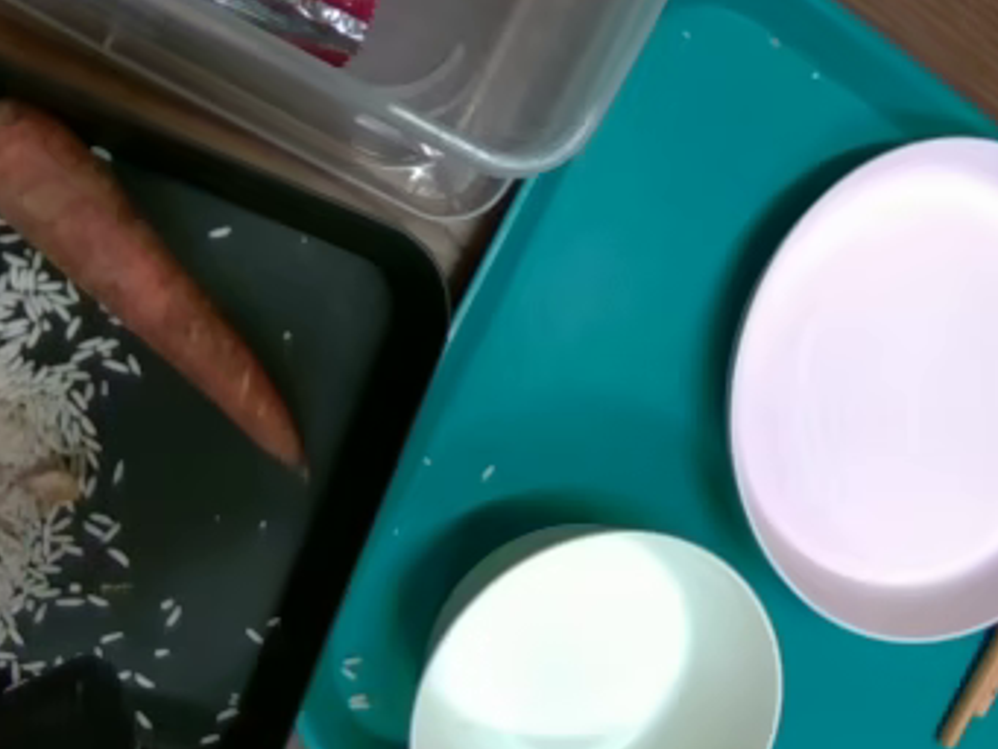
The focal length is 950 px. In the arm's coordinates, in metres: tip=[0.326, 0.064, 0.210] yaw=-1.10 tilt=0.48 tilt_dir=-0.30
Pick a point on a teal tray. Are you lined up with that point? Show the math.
Teal tray: at (569, 425)
Spot straight below the gripper: (350, 403)
Error right in the picture ≈ 0.072 m
Error up in the picture ≈ -0.011 m
Picture right, in the arm's axes = (cos(yaw), sin(yaw)) = (cos(-1.10), sin(-1.10)) = (0.454, -0.891)
Picture up, in the arm's axes = (-sin(yaw), cos(yaw)) = (0.891, 0.454)
Move = error right * picture right + error up * picture up = 0.072 * (0.454, -0.891) + (-0.011) * (0.891, 0.454) = (0.023, -0.069) m
New position = tip + move = (0.326, 0.064) + (0.023, -0.069) = (0.349, -0.005) m
Length of the move = sqrt(0.023^2 + (-0.069)^2) = 0.073 m
Lined up (within 0.02 m)? 0.073 >= 0.02, so no
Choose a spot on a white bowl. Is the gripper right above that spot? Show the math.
White bowl: at (595, 721)
Spot straight below the gripper: (350, 403)
Error right in the picture ≈ 0.081 m
Error up in the picture ≈ -0.118 m
Picture right, in the arm's axes = (cos(yaw), sin(yaw)) = (cos(-1.10), sin(-1.10)) = (0.454, -0.891)
Picture up, in the arm's axes = (-sin(yaw), cos(yaw)) = (0.891, 0.454)
Move = error right * picture right + error up * picture up = 0.081 * (0.454, -0.891) + (-0.118) * (0.891, 0.454) = (-0.068, -0.126) m
New position = tip + move = (0.326, 0.064) + (-0.068, -0.126) = (0.258, -0.062) m
Length of the move = sqrt((-0.068)^2 + (-0.126)^2) = 0.143 m
Lined up (within 0.02 m)? 0.143 >= 0.02, so no
